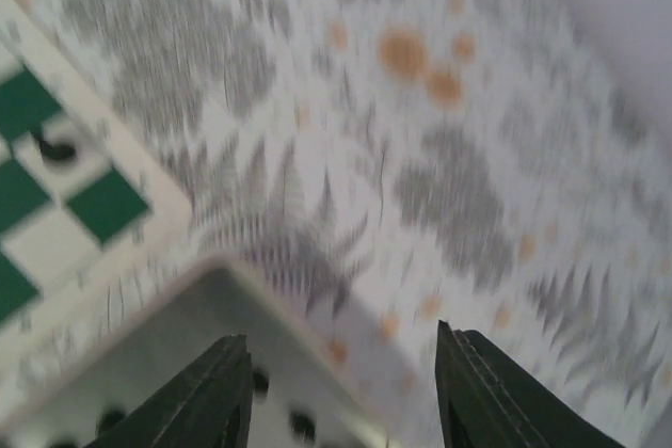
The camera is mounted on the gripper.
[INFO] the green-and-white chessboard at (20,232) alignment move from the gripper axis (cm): 19 left and 5 down
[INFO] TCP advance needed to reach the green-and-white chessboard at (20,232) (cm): 14
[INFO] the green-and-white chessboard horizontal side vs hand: left
